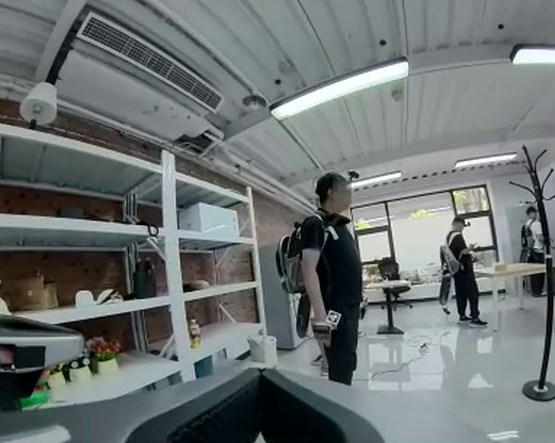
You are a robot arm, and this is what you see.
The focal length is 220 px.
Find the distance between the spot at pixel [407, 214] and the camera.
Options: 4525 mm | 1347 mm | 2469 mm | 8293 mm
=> 4525 mm
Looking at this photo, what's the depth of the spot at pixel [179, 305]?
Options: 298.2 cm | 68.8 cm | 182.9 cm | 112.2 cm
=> 112.2 cm
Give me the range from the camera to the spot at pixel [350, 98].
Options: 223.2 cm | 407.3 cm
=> 223.2 cm
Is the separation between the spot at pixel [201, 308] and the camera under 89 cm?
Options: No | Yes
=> No
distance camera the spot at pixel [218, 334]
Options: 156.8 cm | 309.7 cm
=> 156.8 cm
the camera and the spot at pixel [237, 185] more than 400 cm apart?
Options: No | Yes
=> No
